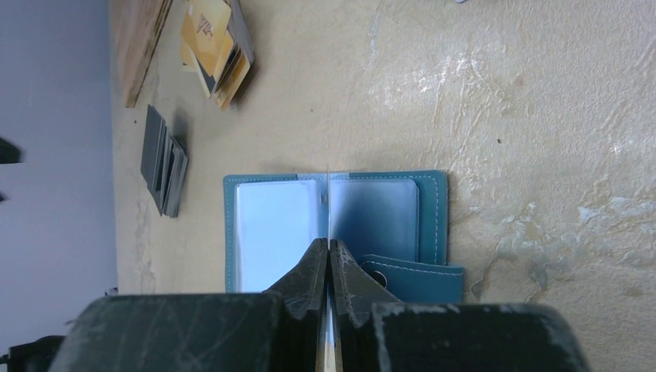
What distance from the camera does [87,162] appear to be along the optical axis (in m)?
0.67

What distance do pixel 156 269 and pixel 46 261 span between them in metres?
0.33

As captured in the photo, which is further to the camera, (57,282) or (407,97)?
(57,282)

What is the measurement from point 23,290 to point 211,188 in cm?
54.5

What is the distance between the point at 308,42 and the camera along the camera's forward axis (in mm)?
220

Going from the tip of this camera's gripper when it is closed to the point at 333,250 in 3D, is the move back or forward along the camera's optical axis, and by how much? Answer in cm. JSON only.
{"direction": "back", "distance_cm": 2.4}

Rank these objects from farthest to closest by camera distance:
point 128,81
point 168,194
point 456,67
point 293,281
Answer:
1. point 128,81
2. point 168,194
3. point 456,67
4. point 293,281

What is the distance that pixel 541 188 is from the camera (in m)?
0.12

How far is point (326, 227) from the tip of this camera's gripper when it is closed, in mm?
49

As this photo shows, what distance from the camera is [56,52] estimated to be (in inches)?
25.63

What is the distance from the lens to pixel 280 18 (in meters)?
0.24

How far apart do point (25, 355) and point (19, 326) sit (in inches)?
12.13

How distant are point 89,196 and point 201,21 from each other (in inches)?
22.50

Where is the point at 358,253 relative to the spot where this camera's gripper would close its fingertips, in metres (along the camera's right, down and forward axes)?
(0.015, 0.007, 0.030)

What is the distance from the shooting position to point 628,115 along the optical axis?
0.11 m

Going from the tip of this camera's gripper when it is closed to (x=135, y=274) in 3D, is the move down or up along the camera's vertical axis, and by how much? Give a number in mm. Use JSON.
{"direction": "down", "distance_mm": 113}

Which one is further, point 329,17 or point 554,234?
point 329,17

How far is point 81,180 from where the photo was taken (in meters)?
0.66

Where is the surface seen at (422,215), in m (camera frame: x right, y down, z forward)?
(0.041, 0.012, 0.155)

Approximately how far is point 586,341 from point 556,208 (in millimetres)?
47

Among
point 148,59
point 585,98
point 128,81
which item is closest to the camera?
point 585,98

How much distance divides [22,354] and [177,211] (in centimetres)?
23.1

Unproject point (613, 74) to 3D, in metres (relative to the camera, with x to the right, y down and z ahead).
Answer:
(0.091, -0.038, 0.108)

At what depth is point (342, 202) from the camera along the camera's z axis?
7.34 inches

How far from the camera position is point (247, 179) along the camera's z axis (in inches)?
9.17

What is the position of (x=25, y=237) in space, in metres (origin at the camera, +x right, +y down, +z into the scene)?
(-0.562, 0.085, 0.602)

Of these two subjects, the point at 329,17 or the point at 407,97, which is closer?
the point at 407,97
